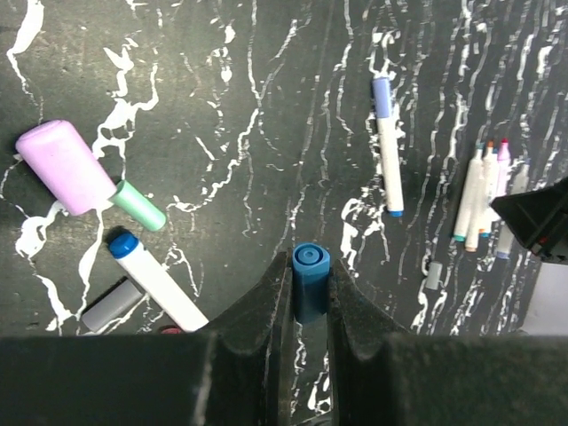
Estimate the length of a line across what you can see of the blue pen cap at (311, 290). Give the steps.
Actual size ~ 2.7 cm
Endpoints: (311, 242), (311, 320)
Apparent size = 320 - 242 = 78 px
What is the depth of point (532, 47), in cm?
45.1
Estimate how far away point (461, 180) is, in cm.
42.5
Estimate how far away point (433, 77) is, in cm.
34.7
